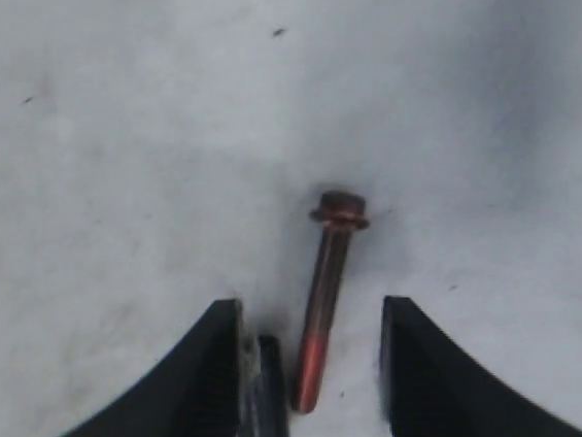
### I want to know how far the spot at pixel 545,276 is from the camera. Round it.
19 centimeters

### distance from camera to the spot at pixel 534,168? Round it.
18 centimeters

### Range to the spot at pixel 481,323? Round it.
19 centimeters

### Checking: how far is the spot at pixel 322,162 from my camera right now? Round it.
18 centimeters

### The spot at pixel 397,170 — depth? Round it.
18 centimeters

### What's the range from the camera to the spot at pixel 559,74? Round it.
18 centimeters

### If I drew a straight line from the spot at pixel 322,162 to the spot at pixel 545,276, how long would it be? Round it.
9 centimeters

